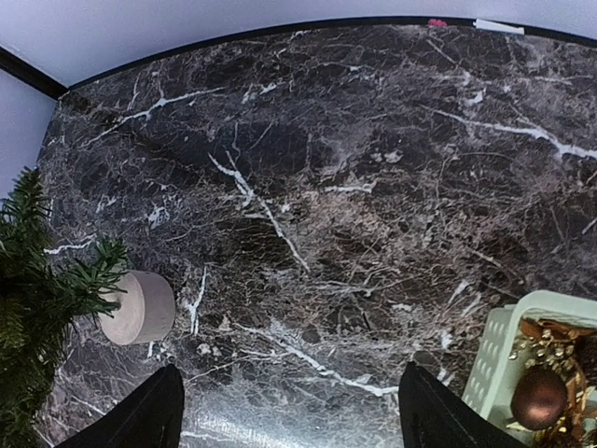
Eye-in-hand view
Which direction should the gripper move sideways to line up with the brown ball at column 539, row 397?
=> right
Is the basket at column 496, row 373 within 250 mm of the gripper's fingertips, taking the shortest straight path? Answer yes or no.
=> yes
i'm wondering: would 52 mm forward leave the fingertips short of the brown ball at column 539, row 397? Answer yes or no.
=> no
